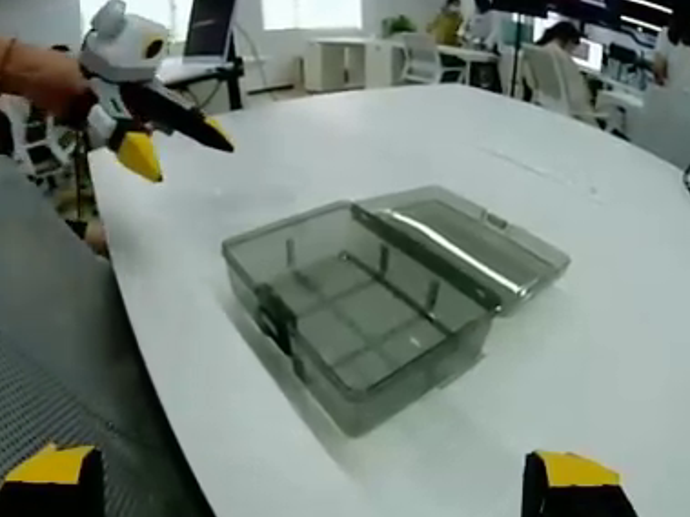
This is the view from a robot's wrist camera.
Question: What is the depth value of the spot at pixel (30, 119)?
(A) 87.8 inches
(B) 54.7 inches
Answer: A

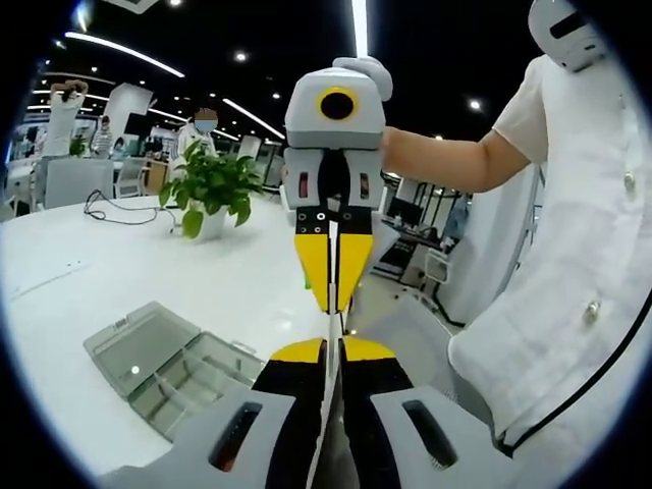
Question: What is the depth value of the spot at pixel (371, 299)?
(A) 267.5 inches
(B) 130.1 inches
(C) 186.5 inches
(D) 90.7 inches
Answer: D

